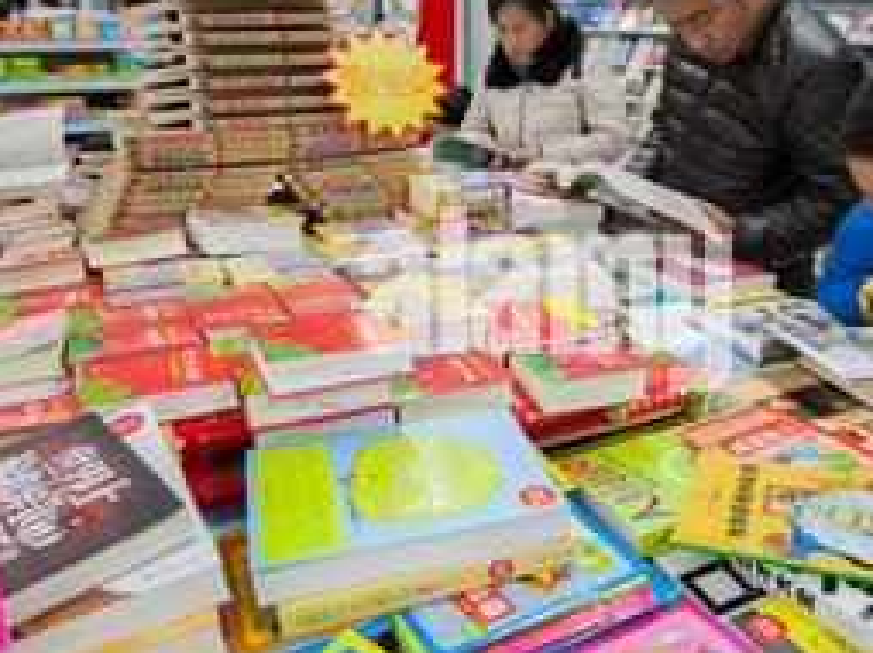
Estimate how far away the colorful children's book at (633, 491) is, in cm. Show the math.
Opposite edges: (554, 462), (693, 462)
Actual size ≈ 18.4 cm
Size in pixels = 693 - 554 = 139 px
Focal length ≈ 820 px
Distance = focal length · actual size / size in pixels = 820 · 18.4 / 139 = 108.5 cm
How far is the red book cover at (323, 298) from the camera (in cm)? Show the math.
Opposite edges: (278, 300), (359, 290)
Actual size ≈ 14.5 cm
Size in pixels = √((359 - 278)² + (300 - 290)²) = 82 px
Distance = focal length · actual size / size in pixels = 820 · 14.5 / 82 = 145.0 cm
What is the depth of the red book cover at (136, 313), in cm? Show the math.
Opposite edges: (68, 319), (187, 310)
Actual size ≈ 20.2 cm
Size in pixels = √((187 - 68)² + (319 - 310)²) = 119 px
Distance = focal length · actual size / size in pixels = 820 · 20.2 / 119 = 139.2 cm
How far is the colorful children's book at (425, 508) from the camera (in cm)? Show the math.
Opposite edges: (247, 533), (547, 468)
Actual size ≈ 34.4 cm
Size in pixels = √((547 - 247)² + (533 - 468)²) = 307 px
Distance = focal length · actual size / size in pixels = 820 · 34.4 / 307 = 91.9 cm
